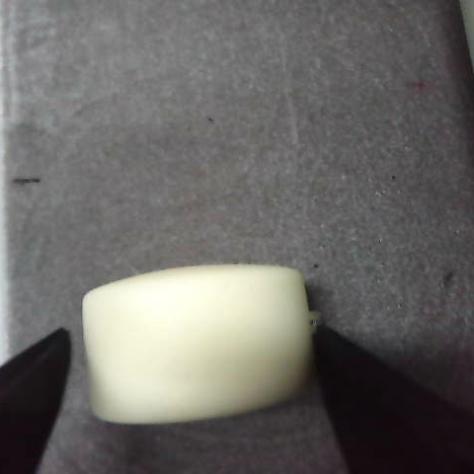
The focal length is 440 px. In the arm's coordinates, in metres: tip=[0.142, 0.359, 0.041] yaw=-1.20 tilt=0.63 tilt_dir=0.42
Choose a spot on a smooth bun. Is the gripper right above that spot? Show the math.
Smooth bun: at (196, 341)
Where the gripper would land: (195, 342)
Offset right in the image ≈ 0.001 m
Offset up in the image ≈ 0.000 m
Image right, in the arm's axes = (cos(yaw), sin(yaw)) = (cos(-1.20), sin(-1.20)) = (0.362, -0.932)
Image up, in the arm's axes = (-sin(yaw), cos(yaw)) = (0.932, 0.362)
Move = offset right × image right + offset up × image up = 0.001 × (0.362, -0.932) + 0.000 × (0.932, 0.362) = (0.000, -0.001) m
New position = tip + move = (0.142, 0.359) + (0.000, -0.001) = (0.142, 0.358) m
Distance to move = √(0.000² + (-0.001)²) = 0.001 m
Lined up (within 0.02 m)? 0.001 < 0.02, so yes
